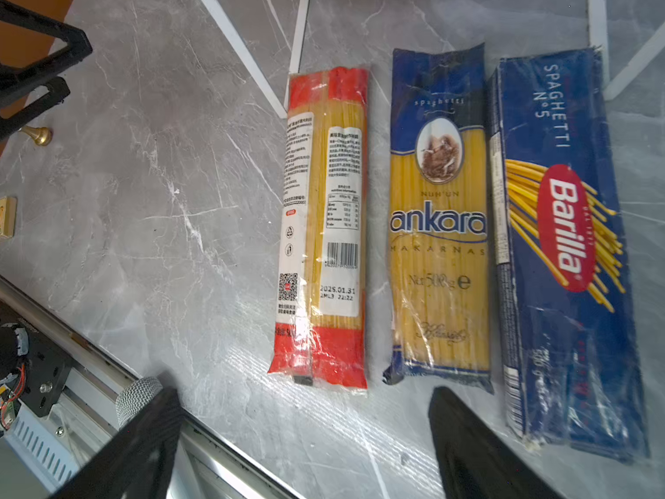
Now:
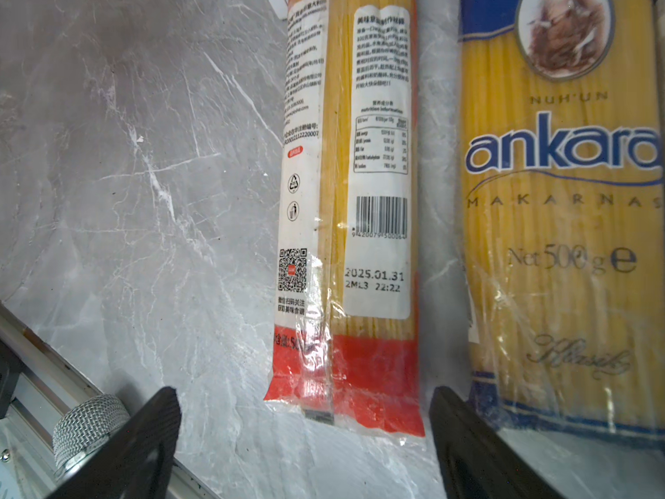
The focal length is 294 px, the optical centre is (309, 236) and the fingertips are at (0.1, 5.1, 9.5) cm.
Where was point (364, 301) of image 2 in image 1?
[331, 306]
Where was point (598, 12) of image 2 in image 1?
[456, 148]
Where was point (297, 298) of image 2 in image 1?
[291, 304]
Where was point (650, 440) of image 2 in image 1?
[474, 376]
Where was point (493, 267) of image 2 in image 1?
[402, 286]
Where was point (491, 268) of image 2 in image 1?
[401, 286]
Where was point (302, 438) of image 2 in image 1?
[292, 398]
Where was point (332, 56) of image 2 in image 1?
[314, 154]
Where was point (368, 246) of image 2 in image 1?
[334, 273]
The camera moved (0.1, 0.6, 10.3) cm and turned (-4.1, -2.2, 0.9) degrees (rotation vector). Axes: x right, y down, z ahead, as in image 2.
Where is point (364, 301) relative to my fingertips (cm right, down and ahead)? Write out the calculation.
Same point in image 1: (331, 306)
Lens distortion: small
With the camera's turn undone = (331, 306) rotated by (4.1, 2.2, -0.9) degrees = (343, 284)
Shift in x = 343 - 364 = -21 px
Pixels from centre = 343 - 309 = 34 px
Depth = (focal length * move right - pixels from centre * move ahead) / shift = (294 * 0.1 - 34 * 10.3) / (-21) = (29.4 - 350.2) / (-21) = -320.8 / (-21) = 15.3 cm
Right of the camera ≈ 2.9 cm
Down from the camera ≈ 3.2 cm
From the fingertips = (right, down, depth) - fingertips = (2.9, 3.2, 15.3) - (0.1, 5.1, 9.5) = (2.8, -1.9, 5.8) cm
Between the fingers? no
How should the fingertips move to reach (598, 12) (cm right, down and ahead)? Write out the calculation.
Same point in image 1: (456, 148)
Lens distortion: small
With the camera's turn undone = (456, 148) rotated by (4.1, 2.2, -0.9) degrees = (473, 120)
Shift in x = 473 - 598 = -125 px
Pixels from centre = 473 - 309 = 164 px
Depth = (focal length * move right - pixels from centre * move ahead) / shift = (294 * 0.1 - 164 * 10.3) / (-125) = (29.4 - 1689.2) / (-125) = -1659.8 / (-125) = 13.3 cm
Right of the camera ≈ 13.1 cm
Down from the camera ≈ -9.5 cm
From the fingertips = (right, down, depth) - fingertips = (13.1, -9.5, 13.3) - (0.1, 5.1, 9.5) = (13.0, -14.6, 3.8) cm
Between the fingers? no
